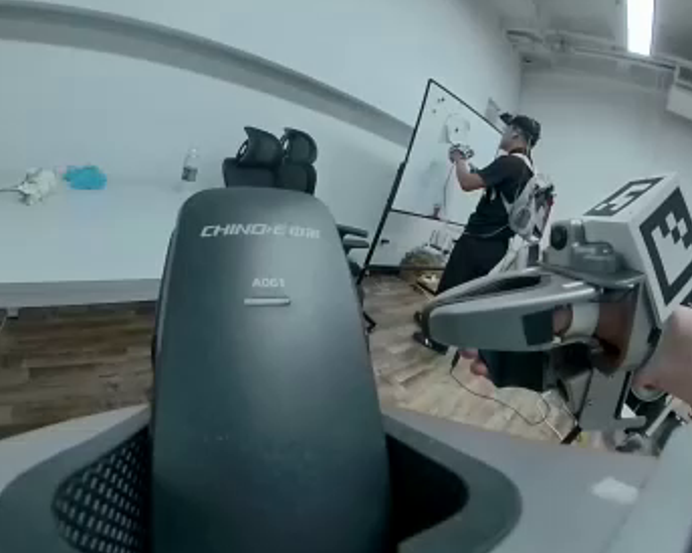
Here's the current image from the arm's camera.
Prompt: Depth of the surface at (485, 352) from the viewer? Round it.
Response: 9 in

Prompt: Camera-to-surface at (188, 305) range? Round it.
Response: 3 in

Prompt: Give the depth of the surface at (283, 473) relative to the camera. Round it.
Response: 3 in

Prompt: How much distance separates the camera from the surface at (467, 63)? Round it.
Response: 100 in

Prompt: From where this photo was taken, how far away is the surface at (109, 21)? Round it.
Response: 32 in

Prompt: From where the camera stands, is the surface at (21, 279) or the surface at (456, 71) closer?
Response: the surface at (21, 279)

